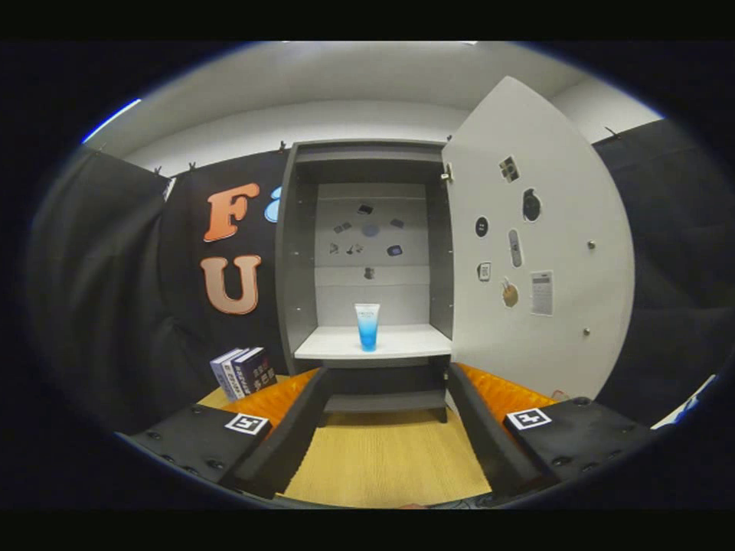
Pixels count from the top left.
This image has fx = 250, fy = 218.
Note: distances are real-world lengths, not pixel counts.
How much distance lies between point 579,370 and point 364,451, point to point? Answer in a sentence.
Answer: As the crow flies, point 579,370 to point 364,451 is 0.517 m.
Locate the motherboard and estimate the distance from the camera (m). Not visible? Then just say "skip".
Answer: skip
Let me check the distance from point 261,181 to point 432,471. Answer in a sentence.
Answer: The 3D distance between point 261,181 and point 432,471 comes to 1.291 m.
